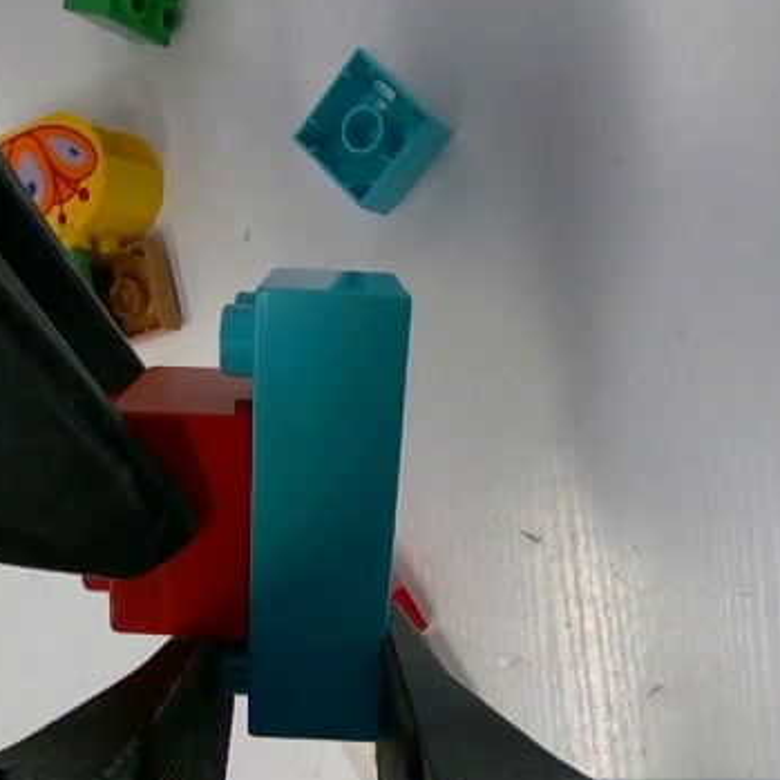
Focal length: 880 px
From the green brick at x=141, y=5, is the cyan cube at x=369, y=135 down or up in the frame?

down

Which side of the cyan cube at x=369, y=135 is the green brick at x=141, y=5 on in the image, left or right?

left

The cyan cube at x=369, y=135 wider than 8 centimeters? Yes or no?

No

